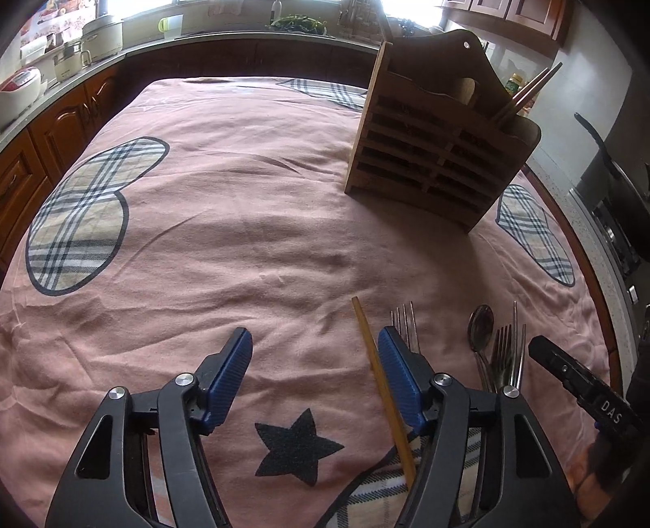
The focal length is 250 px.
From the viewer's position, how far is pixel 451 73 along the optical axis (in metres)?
0.148

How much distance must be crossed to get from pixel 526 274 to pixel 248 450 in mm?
310

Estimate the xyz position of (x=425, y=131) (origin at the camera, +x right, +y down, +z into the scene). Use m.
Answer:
(0.085, -0.103, 0.156)

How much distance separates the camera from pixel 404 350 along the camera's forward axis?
9.3 cm

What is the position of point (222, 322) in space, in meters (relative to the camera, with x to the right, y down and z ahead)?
(-0.052, 0.032, 0.134)

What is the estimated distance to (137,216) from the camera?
0.529 feet

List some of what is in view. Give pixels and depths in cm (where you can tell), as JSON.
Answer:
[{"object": "honey-yellow wooden chopstick", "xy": [378, 370]}, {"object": "dusty pink cloth", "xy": [252, 195], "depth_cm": 19.4}, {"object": "brown slatted wooden utensil holder", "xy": [431, 163], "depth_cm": 17.8}, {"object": "black star", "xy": [299, 447], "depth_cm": 10.4}]

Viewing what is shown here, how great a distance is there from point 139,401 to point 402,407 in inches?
3.72

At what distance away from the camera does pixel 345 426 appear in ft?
0.374

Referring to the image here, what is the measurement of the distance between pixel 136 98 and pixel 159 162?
294 millimetres

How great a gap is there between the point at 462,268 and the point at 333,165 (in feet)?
0.516

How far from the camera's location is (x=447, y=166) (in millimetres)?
176

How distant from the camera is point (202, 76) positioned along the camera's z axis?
2.901 feet

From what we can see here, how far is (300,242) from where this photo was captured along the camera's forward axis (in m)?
0.176

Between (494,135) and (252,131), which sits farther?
(252,131)

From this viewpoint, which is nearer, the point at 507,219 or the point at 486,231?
the point at 486,231

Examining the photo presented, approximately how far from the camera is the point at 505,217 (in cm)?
26.2
